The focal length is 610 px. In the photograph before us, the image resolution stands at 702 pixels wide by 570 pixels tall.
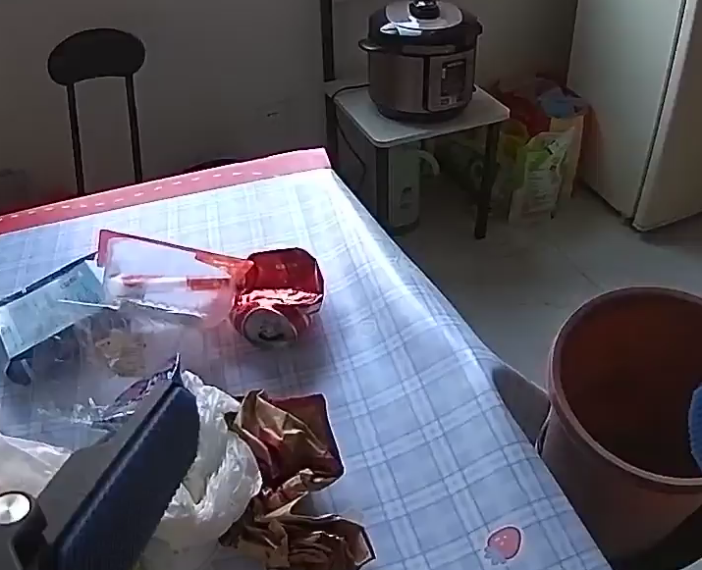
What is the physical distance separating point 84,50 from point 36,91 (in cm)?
27.1

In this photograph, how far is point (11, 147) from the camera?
1410mm

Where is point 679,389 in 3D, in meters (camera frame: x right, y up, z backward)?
(0.397, -0.140, -0.658)

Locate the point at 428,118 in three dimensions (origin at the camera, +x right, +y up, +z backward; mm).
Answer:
(187, 408, -1436)

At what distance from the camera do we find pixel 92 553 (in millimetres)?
82

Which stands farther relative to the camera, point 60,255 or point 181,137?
point 181,137

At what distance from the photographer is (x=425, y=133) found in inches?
55.89

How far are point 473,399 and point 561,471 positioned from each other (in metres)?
0.188

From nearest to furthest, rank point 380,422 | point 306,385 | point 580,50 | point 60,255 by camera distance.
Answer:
1. point 380,422
2. point 306,385
3. point 60,255
4. point 580,50

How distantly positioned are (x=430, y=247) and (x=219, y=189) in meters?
1.066

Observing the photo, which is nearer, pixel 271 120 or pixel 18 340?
pixel 18 340

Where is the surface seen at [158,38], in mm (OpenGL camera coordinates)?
(-510, 608, -1403)

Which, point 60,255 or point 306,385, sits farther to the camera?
point 60,255

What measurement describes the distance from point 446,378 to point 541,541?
0.163 metres

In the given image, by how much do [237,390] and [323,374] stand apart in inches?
3.19

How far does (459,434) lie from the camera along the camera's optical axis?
463 mm

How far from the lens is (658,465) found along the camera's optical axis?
68.9 cm

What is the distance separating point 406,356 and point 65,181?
1372 mm

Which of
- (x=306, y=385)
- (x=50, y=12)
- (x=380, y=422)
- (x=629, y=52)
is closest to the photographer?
(x=380, y=422)

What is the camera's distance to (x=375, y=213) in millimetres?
1619

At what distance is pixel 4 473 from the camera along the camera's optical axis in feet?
1.027

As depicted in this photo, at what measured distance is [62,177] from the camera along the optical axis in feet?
5.041

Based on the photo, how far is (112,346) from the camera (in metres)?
0.533
